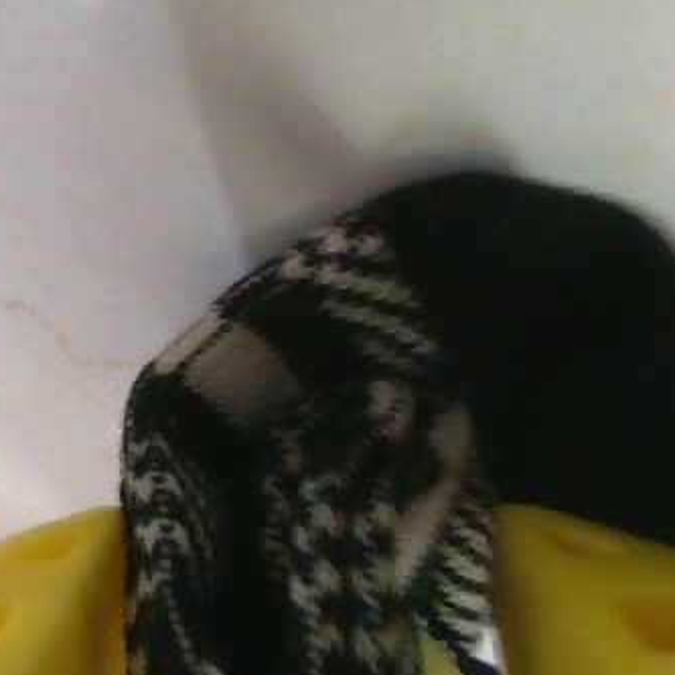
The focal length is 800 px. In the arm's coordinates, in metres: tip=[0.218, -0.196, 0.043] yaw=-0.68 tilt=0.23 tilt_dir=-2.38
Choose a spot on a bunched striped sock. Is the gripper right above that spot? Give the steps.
Bunched striped sock: pixel (319, 376)
Spot straight below the gripper: (315, 393)
Offset right in the picture ≈ 0.001 m
Offset up in the picture ≈ 0.018 m
Picture right, in the arm's axes = (cos(yaw), sin(yaw)) = (cos(-0.68), sin(-0.68)) = (0.778, -0.629)
Picture up, in the arm's axes = (-sin(yaw), cos(yaw)) = (0.629, 0.778)
Move = offset right × picture right + offset up × picture up = 0.001 × (0.778, -0.629) + 0.018 × (0.629, 0.778) = (0.012, 0.013) m
Goal = tip + move = (0.218, -0.196) + (0.012, 0.013) = (0.230, -0.183) m
Length of the move = √(0.012² + 0.013²) = 0.018 m
Lined up (within 0.02 m)? 0.018 < 0.02, so yes
